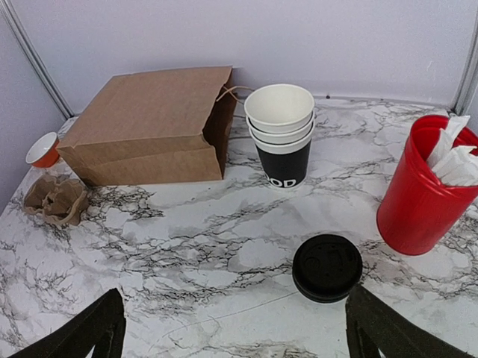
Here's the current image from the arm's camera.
If the red cylinder at [419, 209] is nudged a bit to the left in the camera view, does the horizontal gap between it and the small black paper cup at [284, 162] shrink?
Answer: yes
Suppose the red cylinder at [419, 209] is moved to where the small black paper cup at [284, 162] now sits. Which way does it go in the image, right or left?
Answer: left
To focus on the red cylinder at [419, 209] instead of the small black paper cup at [284, 162], should a photographer set the lens nearer or farther?
Answer: nearer
To nudge the round black lid at [327, 260] with the gripper, which way should the gripper head, right or left, from the camera's view?
Answer: right
